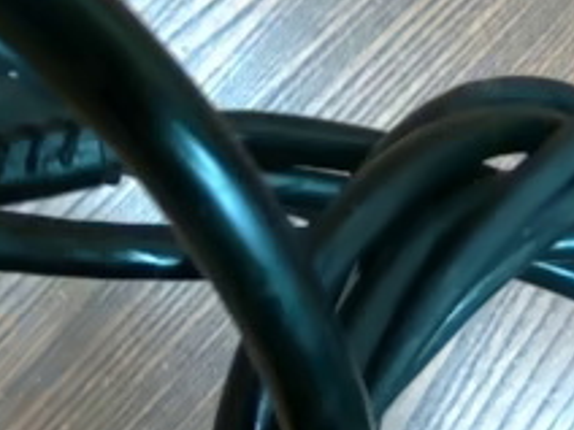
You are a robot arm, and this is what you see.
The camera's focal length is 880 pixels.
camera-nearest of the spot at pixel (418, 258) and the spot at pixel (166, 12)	The spot at pixel (418, 258)
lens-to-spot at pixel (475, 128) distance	90 mm
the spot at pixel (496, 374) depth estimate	333 mm
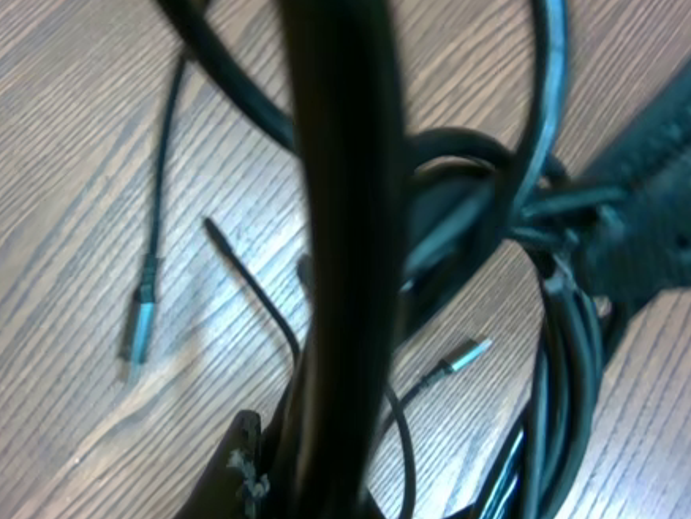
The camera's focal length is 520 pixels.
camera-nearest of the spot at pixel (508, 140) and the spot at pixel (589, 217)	The spot at pixel (589, 217)
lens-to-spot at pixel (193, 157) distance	314 mm
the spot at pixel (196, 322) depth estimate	292 mm
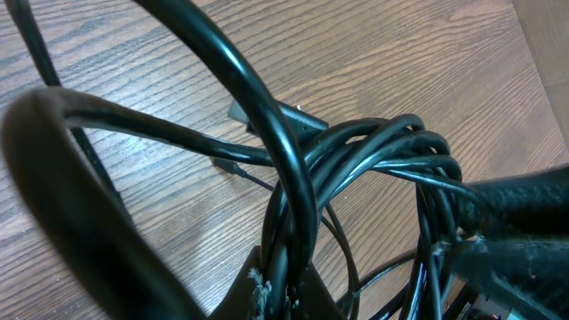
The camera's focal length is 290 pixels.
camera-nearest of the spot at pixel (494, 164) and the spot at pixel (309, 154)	The spot at pixel (309, 154)
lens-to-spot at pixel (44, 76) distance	219 mm
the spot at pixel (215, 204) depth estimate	269 mm
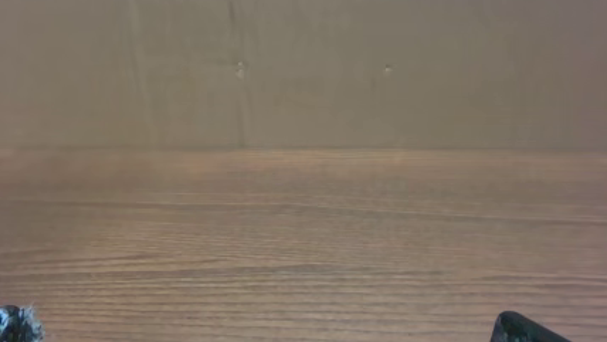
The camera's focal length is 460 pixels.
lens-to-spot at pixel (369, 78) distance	591 mm
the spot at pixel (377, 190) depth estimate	522 mm
